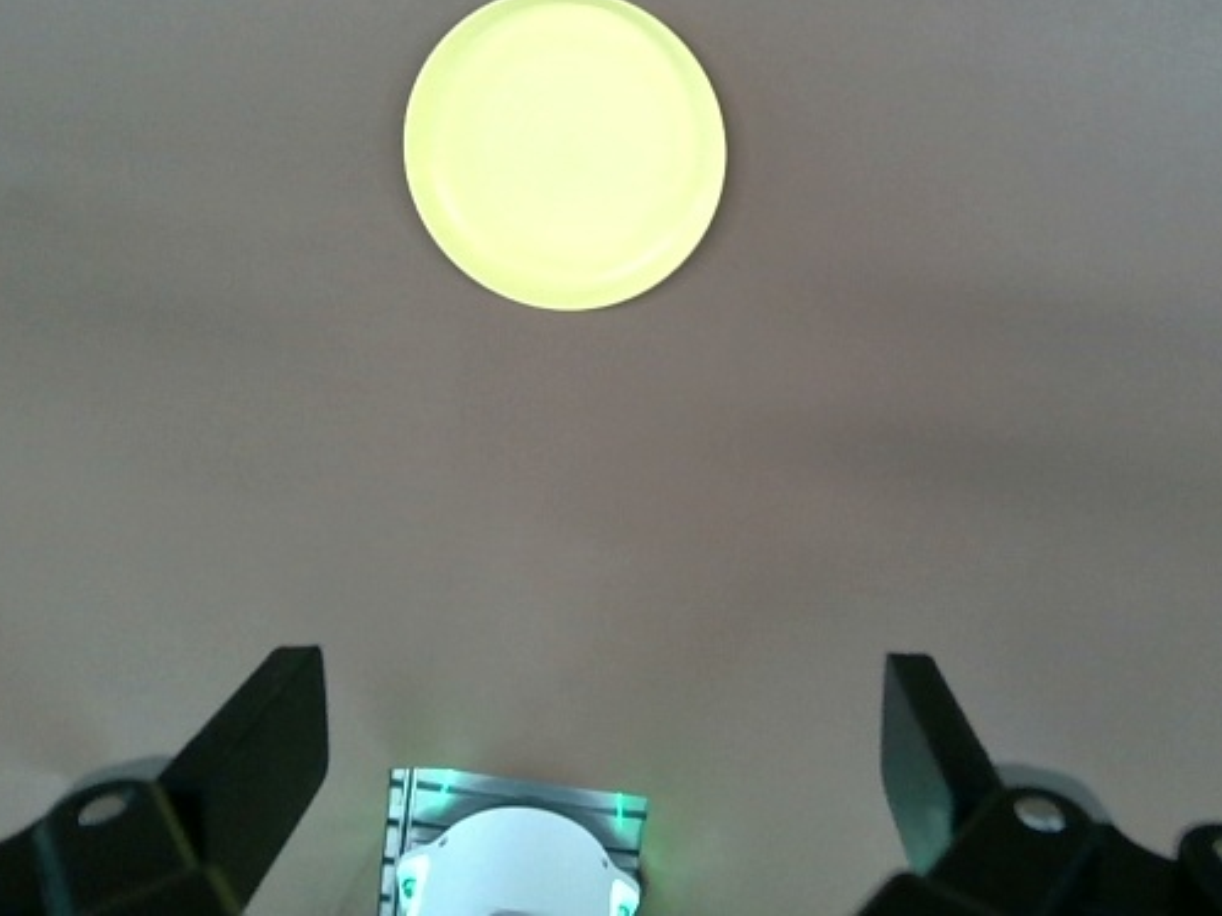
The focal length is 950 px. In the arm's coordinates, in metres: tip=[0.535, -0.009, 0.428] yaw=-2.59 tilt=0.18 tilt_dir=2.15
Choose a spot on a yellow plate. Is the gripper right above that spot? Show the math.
Yellow plate: at (566, 145)
Going straight down, the gripper lands at: (647, 222)
Error right in the image ≈ -0.047 m
Error up in the image ≈ 0.046 m
Image right, in the arm's axes = (cos(yaw), sin(yaw)) = (cos(-2.59), sin(-2.59)) = (-0.852, -0.524)
Image up, in the arm's axes = (-sin(yaw), cos(yaw)) = (0.524, -0.852)
Move = error right * image right + error up * image up = -0.047 * (-0.852, -0.524) + 0.046 * (0.524, -0.852) = (0.064, -0.015) m
Goal = tip + move = (0.535, -0.009) + (0.064, -0.015) = (0.599, -0.024) m
Distance to move = sqrt(0.064^2 + (-0.015)^2) = 0.066 m
Lined up (within 0.02 m)? 0.066 >= 0.02, so no
